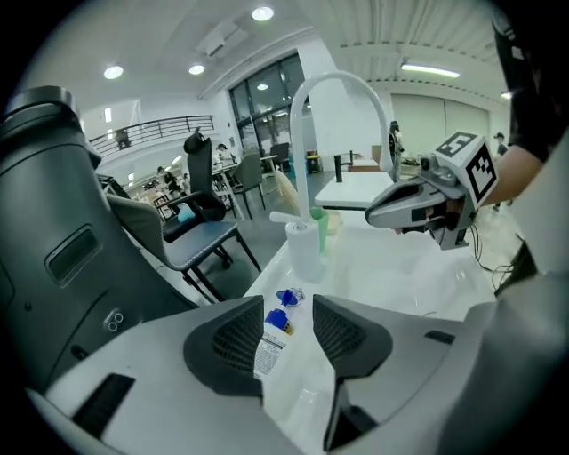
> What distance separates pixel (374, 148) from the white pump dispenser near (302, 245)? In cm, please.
439.0
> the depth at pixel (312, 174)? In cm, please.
394.9
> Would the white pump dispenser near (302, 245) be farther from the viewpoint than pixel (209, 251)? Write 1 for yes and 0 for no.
0
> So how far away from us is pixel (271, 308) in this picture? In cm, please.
21.1
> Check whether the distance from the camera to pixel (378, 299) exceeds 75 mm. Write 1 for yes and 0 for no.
1
